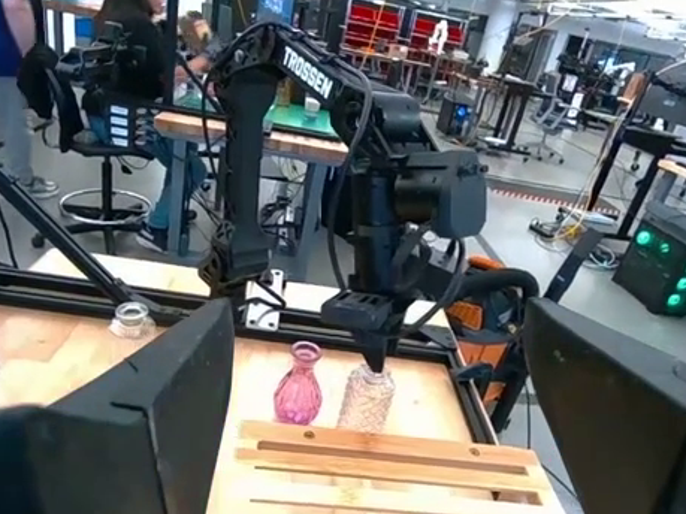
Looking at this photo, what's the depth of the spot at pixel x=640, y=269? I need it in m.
Somewhere near 3.33 metres.

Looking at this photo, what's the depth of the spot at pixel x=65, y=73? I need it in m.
Somewhere near 1.72 metres.

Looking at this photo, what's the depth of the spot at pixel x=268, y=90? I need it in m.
Somewhere near 0.62 metres.

